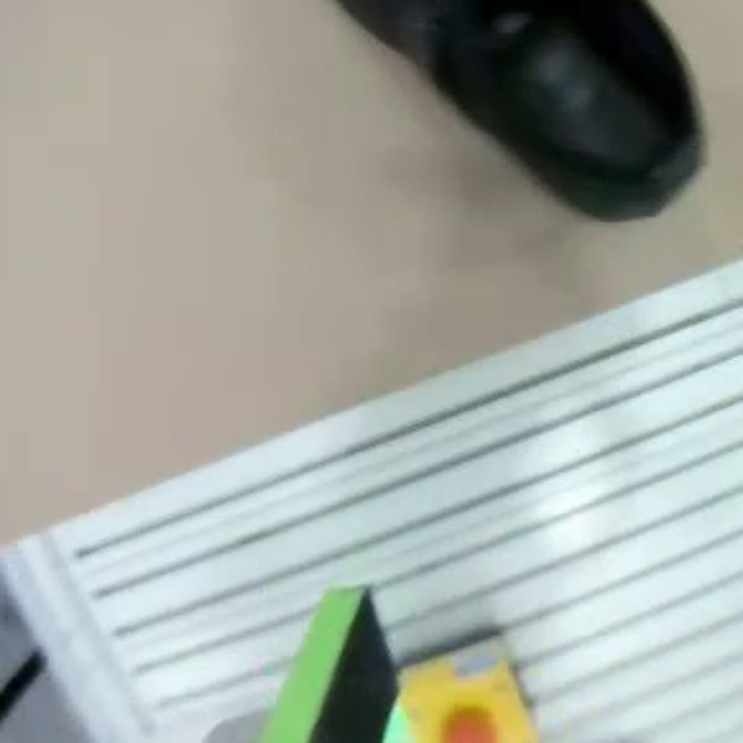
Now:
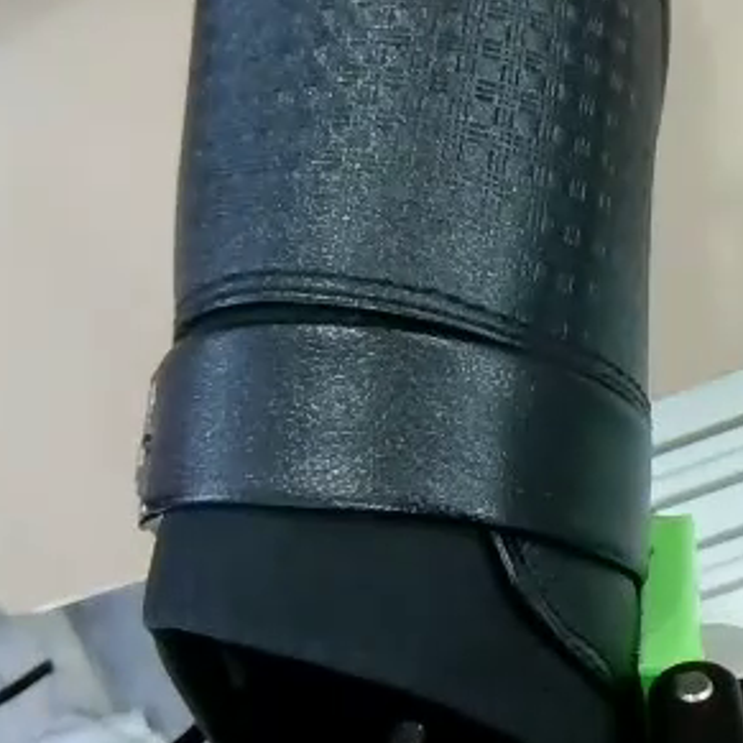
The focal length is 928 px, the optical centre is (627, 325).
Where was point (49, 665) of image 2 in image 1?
out of view
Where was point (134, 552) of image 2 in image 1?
out of view
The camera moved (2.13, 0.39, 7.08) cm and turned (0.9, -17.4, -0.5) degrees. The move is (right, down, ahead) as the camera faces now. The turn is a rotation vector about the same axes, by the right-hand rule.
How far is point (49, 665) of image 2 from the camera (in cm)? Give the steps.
In image 1: out of view, so can't triangulate
Depth ≈ 148.4 cm
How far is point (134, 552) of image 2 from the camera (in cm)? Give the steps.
In image 1: out of view, so can't triangulate
Depth ≈ 40.8 cm
